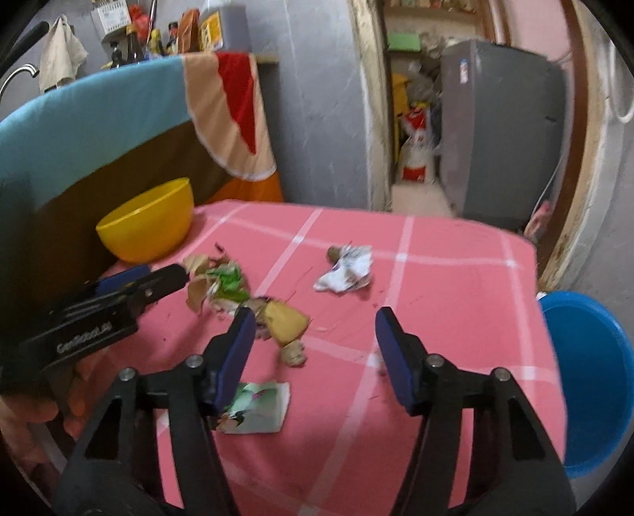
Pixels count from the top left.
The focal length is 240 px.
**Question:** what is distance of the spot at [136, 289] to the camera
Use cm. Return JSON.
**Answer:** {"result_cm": 11.3}

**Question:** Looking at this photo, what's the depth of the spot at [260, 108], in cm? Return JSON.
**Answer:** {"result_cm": 42.8}

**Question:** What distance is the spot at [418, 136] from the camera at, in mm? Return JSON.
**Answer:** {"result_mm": 1207}

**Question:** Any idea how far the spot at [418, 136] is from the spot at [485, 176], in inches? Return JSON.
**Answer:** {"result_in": 22.6}

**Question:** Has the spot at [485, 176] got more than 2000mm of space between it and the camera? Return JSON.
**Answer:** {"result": false}

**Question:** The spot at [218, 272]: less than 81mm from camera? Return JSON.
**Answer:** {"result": false}

